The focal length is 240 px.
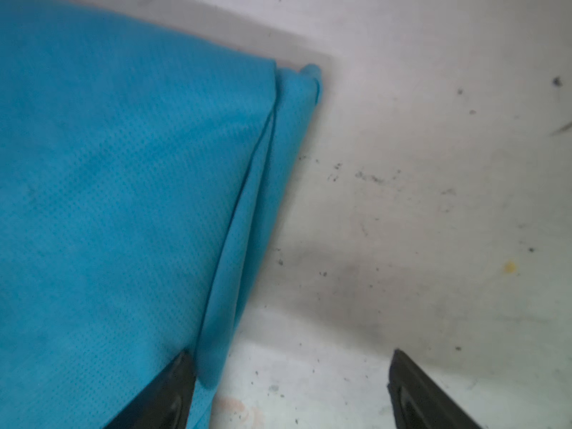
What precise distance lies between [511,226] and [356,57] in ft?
0.27

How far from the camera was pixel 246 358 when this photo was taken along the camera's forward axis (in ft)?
0.36

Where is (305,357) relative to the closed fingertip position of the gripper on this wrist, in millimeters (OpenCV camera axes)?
(6, 6, 12)

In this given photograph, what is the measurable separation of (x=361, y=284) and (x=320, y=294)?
18 mm

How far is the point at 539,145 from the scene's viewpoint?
0.277 ft

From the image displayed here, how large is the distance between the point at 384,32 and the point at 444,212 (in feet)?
0.22

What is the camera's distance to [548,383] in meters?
0.09

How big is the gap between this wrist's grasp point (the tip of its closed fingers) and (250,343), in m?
0.03

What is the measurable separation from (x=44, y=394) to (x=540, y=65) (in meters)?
0.22

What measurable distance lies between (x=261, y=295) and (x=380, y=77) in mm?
94

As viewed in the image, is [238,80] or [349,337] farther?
[349,337]

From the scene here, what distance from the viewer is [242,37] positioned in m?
0.09

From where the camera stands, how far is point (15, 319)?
0.09 m

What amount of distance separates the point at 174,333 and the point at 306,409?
70mm

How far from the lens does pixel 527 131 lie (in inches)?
3.33

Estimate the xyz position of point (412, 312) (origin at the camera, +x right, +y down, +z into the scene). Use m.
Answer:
(0.052, 0.038, 0.097)

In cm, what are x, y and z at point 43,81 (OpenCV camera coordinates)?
(-7.9, -4.0, 8.2)

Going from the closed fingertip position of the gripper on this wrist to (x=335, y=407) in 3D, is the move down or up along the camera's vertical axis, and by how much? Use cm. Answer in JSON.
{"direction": "down", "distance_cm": 2.8}

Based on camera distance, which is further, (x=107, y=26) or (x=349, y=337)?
(x=349, y=337)

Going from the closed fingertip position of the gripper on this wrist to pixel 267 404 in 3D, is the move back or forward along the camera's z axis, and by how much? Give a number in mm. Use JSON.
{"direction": "forward", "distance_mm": 18}

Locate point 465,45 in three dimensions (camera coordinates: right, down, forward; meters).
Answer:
(0.063, -0.055, 0.085)

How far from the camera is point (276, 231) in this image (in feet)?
0.33

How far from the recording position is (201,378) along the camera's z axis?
0.306 feet

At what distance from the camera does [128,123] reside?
0.08 m
